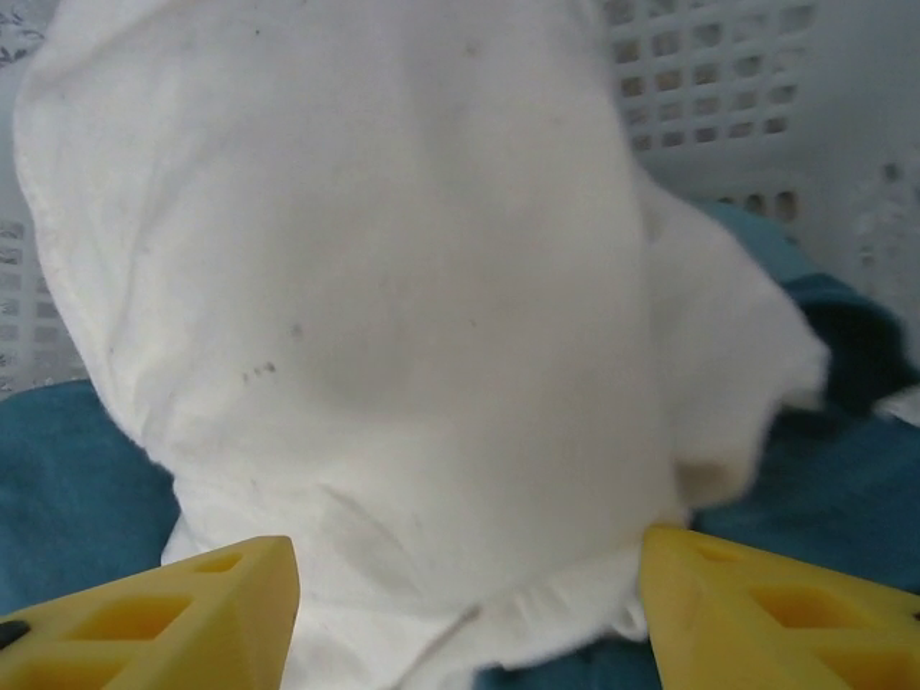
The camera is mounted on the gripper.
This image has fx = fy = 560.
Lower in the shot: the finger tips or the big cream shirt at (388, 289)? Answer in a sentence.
The finger tips are lower in the shot.

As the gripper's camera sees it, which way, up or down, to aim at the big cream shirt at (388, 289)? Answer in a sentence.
Head up to aim at the big cream shirt.

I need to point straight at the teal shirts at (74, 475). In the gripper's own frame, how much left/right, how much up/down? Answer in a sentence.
The gripper should go 144 millimeters to the left and 59 millimeters down.

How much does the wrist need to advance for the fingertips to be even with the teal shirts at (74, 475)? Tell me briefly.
About 96 millimeters along the axis.

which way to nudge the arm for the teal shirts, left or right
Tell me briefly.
Left, that's it.

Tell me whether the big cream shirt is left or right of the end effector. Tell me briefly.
Hmm, left.

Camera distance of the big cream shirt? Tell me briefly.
Roughly 105 millimeters.

